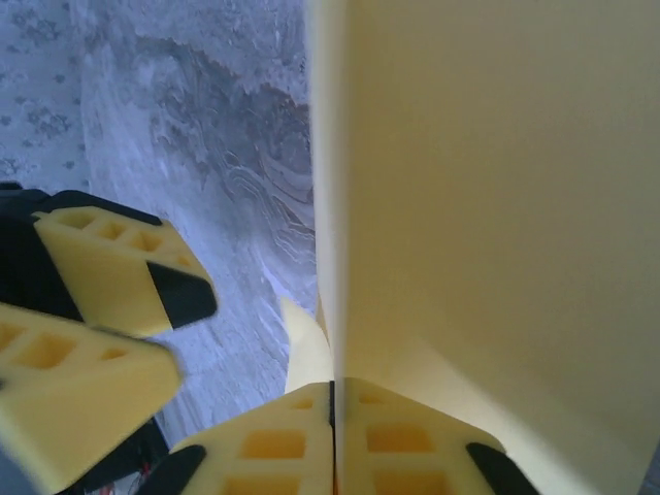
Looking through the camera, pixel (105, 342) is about 10.0 cm away.
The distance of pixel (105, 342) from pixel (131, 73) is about 26.7 cm.
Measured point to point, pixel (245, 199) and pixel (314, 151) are 5.6 cm apart.
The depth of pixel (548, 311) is 8.2 cm.
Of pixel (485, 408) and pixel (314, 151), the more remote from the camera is pixel (314, 151).
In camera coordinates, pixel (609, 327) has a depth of 7.3 cm.
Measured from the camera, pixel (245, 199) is 18.0 cm away.
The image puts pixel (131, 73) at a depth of 29.7 cm.
